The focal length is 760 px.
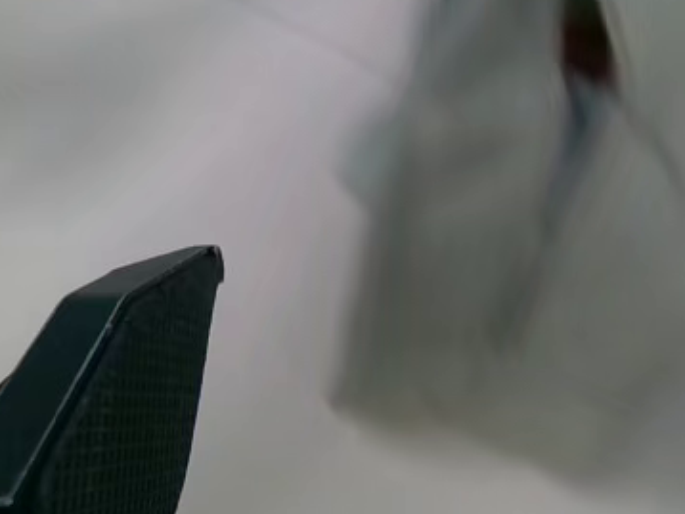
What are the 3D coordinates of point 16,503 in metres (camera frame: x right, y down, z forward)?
(-0.024, 0.018, 0.058)

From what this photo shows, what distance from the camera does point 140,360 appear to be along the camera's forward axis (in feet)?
0.25

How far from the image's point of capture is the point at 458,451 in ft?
0.76

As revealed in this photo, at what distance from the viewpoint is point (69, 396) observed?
0.215 ft

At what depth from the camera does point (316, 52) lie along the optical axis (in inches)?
15.73

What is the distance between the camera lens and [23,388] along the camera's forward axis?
6.8 centimetres

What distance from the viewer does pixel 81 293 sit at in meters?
0.08

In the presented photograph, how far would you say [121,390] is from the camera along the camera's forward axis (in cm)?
7.2

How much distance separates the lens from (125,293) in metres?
0.08

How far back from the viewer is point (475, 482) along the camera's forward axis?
22.6cm

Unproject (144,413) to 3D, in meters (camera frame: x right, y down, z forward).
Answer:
(-0.019, 0.015, 0.077)

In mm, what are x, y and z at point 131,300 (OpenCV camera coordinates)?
(-21, 4, 77)
